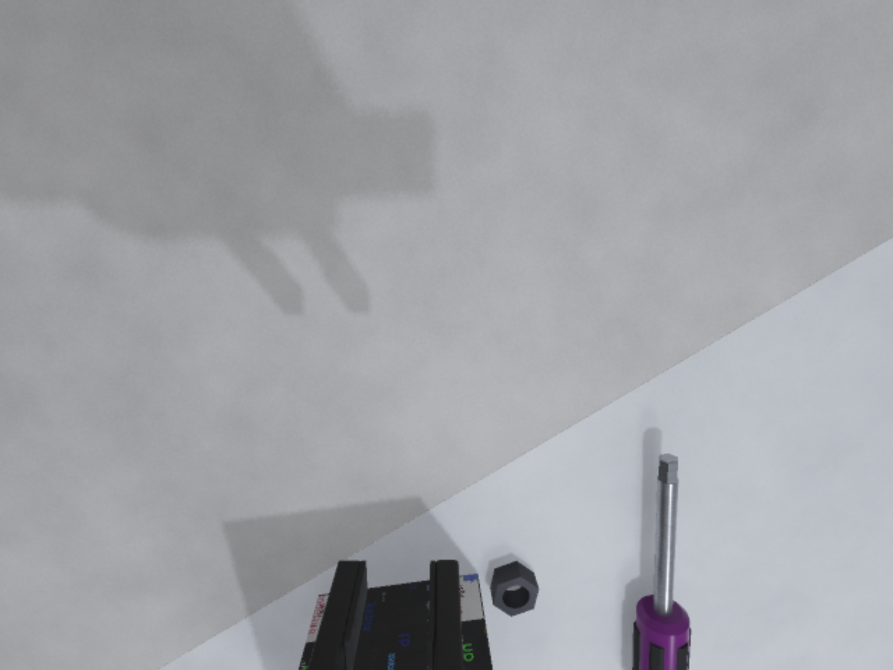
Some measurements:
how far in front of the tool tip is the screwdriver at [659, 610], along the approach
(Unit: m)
~0.073 m

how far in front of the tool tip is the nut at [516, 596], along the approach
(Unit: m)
~0.082 m

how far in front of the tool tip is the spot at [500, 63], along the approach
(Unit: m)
~0.090 m

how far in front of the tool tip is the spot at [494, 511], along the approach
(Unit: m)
~0.086 m

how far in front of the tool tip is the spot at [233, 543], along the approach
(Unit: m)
~0.082 m

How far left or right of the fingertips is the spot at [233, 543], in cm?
Left: 8.2 cm

